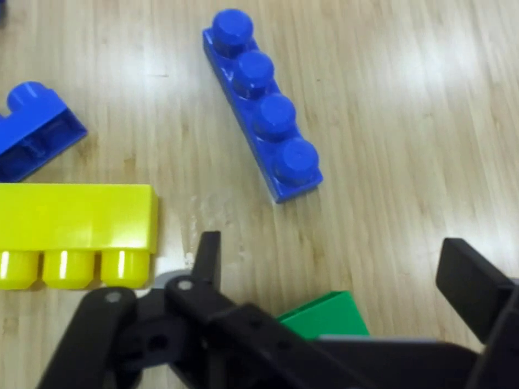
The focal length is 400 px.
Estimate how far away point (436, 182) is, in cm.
28.2
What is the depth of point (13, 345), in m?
0.239
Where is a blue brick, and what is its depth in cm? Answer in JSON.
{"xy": [263, 106], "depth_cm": 24.1}
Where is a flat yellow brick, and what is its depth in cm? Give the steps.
Location: (65, 217)
Endpoints: (64, 183), (64, 289)
Span in the image = 289 - 183 = 106 px
Actual span ≈ 6.0 cm
Depth = focal length × actual span / span in the image = 400 × 6.0 / 106 = 22.6 cm
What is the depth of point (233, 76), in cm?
25.8
